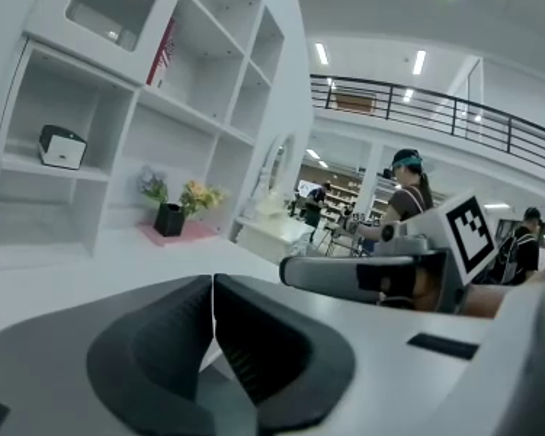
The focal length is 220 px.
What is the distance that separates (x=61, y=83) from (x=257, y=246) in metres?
1.525

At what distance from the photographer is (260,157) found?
1.704 m

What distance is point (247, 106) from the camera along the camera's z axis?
1035 mm

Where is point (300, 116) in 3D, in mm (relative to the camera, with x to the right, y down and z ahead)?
(334, -1065, 2234)

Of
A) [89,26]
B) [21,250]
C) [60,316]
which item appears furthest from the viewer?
[21,250]

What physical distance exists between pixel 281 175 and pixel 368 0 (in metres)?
4.421

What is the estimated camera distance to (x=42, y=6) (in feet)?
0.420

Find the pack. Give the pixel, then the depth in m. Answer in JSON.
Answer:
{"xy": [61, 146], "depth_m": 0.312}

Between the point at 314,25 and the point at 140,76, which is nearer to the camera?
the point at 140,76

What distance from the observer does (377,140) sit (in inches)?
160.15

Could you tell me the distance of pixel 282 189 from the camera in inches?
97.44

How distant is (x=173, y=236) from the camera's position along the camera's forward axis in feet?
2.859

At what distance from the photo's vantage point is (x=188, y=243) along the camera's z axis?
0.901 m

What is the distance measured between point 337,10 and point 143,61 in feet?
17.106

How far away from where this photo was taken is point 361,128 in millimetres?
4133

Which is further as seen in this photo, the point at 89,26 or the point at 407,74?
the point at 407,74

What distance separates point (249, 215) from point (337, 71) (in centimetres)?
453.7

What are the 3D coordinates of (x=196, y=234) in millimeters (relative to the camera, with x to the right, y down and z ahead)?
(-354, 88, 1010)
